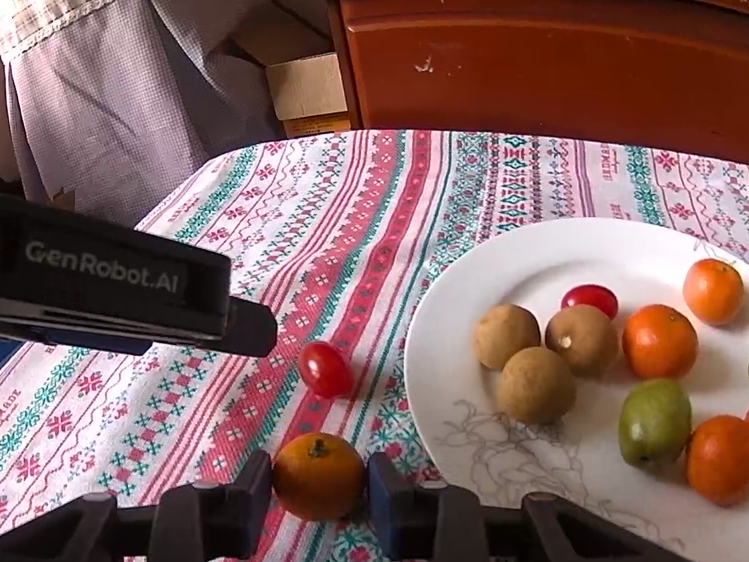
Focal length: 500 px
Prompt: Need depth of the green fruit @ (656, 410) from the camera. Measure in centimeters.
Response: 13.4

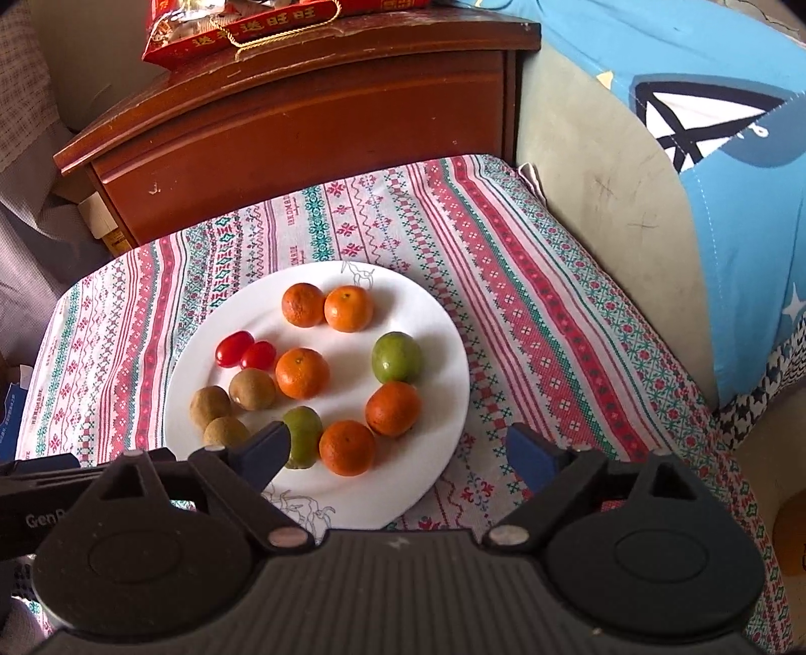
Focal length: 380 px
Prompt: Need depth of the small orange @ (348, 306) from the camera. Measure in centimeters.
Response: 23.7

